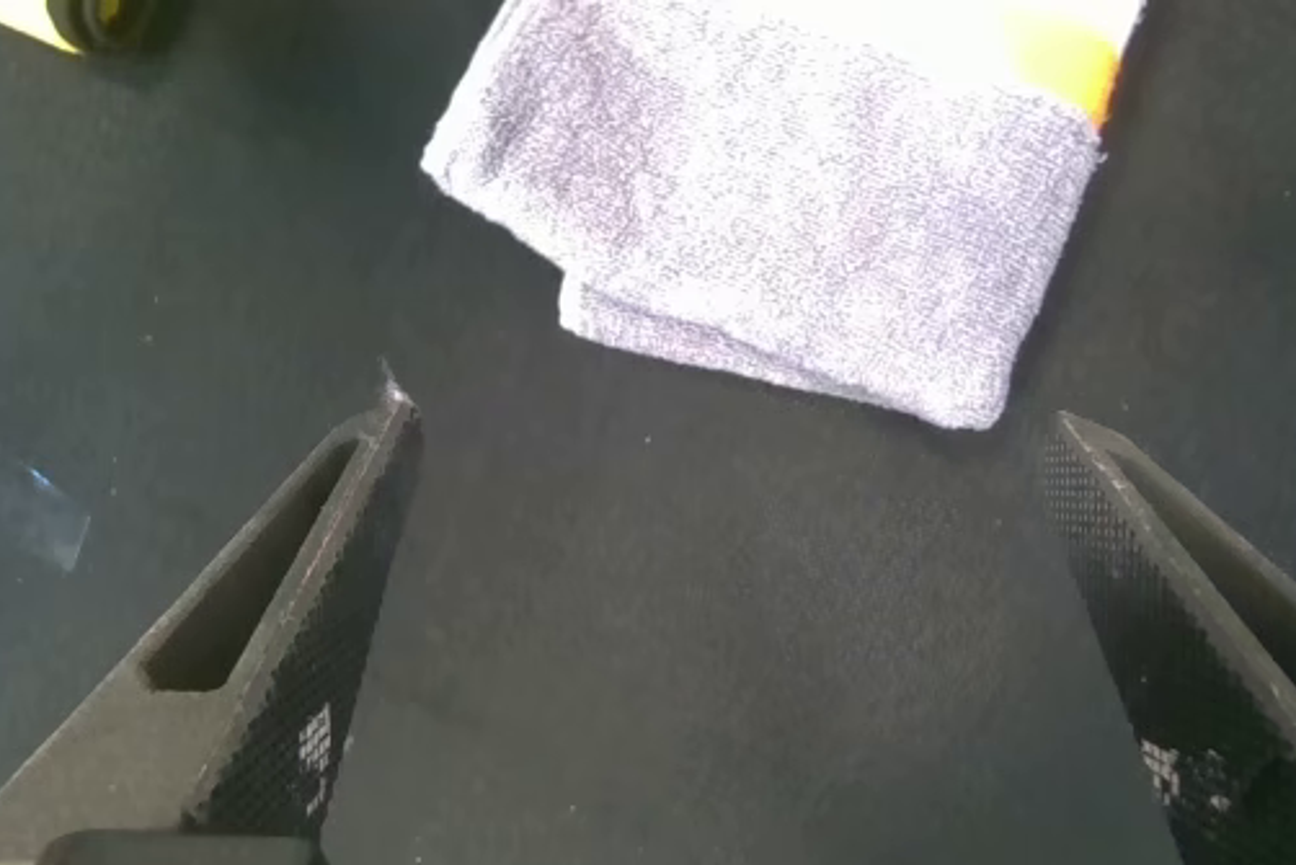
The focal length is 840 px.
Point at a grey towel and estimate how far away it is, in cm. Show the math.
Position in the image: (796, 202)
Edges: (451, 104), (1043, 286)
Size in the image = √((1043 - 451)² + (286 - 104)²) = 619 px
Physical size ≈ 16.7 cm
Distance = focal length × physical size / size in the image = 840 × 16.7 / 619 = 22.7 cm
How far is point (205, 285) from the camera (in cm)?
29.9
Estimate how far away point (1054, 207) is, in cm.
22.2
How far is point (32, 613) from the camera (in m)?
0.32
